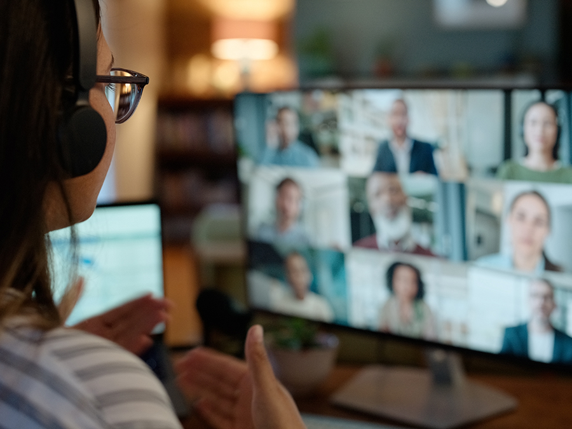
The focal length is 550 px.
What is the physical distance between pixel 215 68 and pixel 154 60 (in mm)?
615

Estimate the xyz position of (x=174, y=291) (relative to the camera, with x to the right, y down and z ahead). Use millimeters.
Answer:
(-800, 551, 3901)

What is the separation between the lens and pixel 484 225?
82 centimetres

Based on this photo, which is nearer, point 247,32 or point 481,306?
point 481,306

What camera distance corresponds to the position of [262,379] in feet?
1.93

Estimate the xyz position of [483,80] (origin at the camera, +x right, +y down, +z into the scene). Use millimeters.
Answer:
(946, -641, 2614)

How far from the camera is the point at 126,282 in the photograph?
109cm

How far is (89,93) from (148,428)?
30 cm

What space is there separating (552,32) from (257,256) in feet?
7.16

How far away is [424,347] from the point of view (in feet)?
3.06

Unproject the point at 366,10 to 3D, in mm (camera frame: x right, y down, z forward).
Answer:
(413, -1048, 2805)

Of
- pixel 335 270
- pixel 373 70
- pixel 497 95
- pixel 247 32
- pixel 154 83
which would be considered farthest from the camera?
pixel 154 83

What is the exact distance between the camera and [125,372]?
0.41 meters

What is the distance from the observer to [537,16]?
8.41 ft

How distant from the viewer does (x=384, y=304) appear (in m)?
0.95

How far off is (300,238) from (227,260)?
64.1 inches

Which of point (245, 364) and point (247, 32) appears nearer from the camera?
point (245, 364)

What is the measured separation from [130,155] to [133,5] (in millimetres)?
1198

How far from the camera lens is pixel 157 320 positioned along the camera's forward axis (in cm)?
85

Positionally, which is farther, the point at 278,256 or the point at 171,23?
the point at 171,23

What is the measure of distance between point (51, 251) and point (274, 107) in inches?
24.0

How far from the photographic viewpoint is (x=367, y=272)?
96 centimetres

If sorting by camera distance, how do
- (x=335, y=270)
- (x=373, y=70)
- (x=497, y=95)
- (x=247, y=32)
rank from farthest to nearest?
1. (x=247, y=32)
2. (x=373, y=70)
3. (x=335, y=270)
4. (x=497, y=95)
